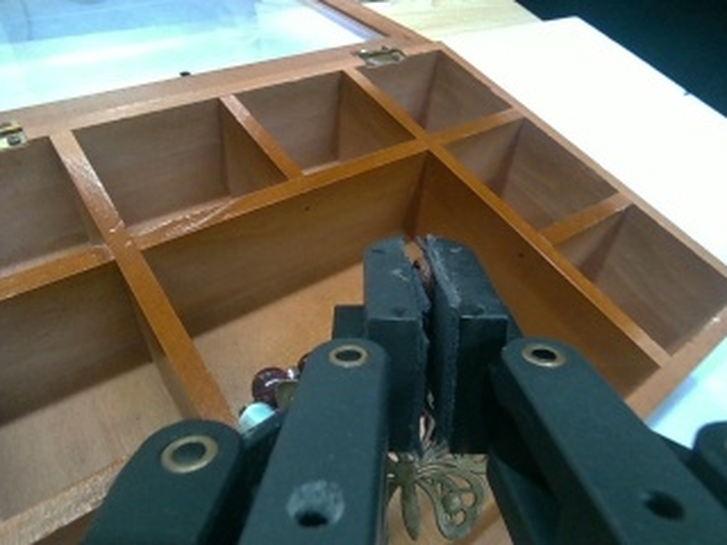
**Question:** Estimate the distance from the camera to the spot at pixel (221, 321). Round it.
**Answer:** The spot at pixel (221, 321) sits about 8 inches away.

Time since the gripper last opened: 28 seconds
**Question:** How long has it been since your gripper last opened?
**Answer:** 28 seconds

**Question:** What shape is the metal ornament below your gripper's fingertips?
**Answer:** It is shaped like a butterfly.

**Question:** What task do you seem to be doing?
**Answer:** Handling jewellery in a compartment box

**Question:** Estimate the true distance between the spot at pixel (119, 294) and the spot at pixel (221, 321). Round it.
**Answer:** Roughly 2 inches.

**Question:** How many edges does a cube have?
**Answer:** 12 edges

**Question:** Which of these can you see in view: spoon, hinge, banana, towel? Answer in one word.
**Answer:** Hinge

**Question:** Which is closer: the wooden box at (166, 330), the spot at pixel (530, 309)?
**Answer:** The wooden box at (166, 330) is nearer the lens.

